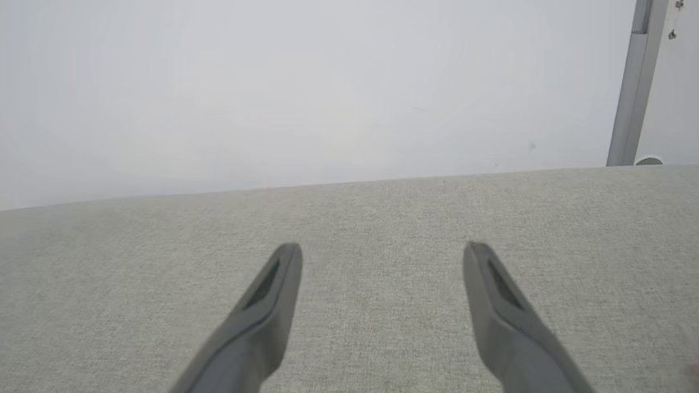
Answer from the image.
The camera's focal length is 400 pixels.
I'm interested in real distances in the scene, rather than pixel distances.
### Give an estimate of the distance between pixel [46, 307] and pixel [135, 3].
37.3 cm

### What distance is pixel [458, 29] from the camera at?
48.6 cm

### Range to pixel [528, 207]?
32.8 cm

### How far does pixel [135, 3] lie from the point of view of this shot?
49.8 cm

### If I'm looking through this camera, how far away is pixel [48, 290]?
34.5 cm

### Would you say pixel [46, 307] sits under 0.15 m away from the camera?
no

